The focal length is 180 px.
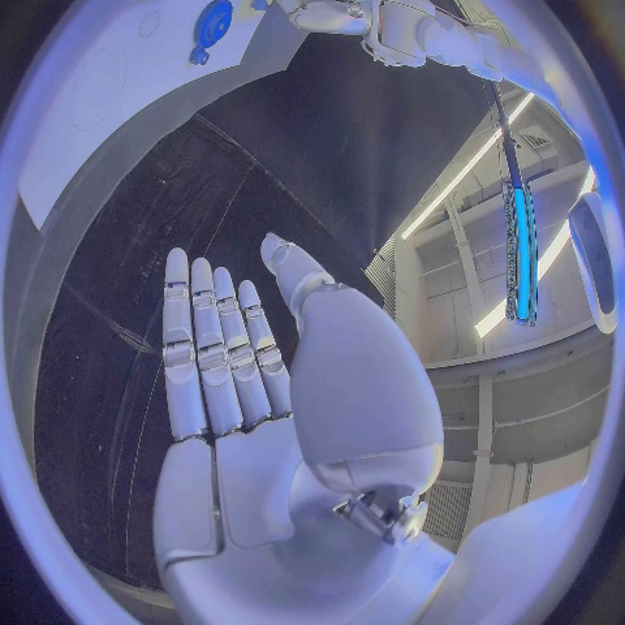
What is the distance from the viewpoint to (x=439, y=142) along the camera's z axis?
0.752 m

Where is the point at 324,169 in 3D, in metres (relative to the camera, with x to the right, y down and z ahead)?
(0.104, -0.650, 0.882)

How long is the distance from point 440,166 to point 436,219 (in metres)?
1.920

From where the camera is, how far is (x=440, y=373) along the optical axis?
4.491 ft

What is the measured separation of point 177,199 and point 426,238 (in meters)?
3.129

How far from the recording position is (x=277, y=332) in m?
0.786

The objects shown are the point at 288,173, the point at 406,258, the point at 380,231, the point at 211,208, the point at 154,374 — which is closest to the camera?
the point at 154,374

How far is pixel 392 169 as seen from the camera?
902 mm

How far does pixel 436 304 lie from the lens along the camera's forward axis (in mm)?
2253

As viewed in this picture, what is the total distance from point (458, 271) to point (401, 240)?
1019 mm

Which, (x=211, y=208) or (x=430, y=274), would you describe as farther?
(x=430, y=274)

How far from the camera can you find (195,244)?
2.029 ft

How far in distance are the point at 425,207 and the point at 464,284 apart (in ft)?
3.521

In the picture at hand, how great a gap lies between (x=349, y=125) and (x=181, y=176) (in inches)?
33.81

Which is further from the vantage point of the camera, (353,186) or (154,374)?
(353,186)

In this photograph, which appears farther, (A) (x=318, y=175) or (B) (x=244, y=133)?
(A) (x=318, y=175)

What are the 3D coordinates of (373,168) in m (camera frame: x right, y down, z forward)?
(0.405, -0.700, 0.896)

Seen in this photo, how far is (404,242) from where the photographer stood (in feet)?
7.256

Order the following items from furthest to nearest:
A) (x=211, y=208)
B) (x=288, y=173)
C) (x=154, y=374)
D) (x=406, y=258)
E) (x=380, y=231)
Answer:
(x=406, y=258) > (x=380, y=231) > (x=288, y=173) > (x=211, y=208) > (x=154, y=374)

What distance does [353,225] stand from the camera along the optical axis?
3.716ft

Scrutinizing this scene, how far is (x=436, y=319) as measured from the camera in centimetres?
221.6

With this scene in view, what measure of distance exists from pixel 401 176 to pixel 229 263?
112.0 cm

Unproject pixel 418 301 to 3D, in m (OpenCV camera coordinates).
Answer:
(1.616, -0.120, 2.246)
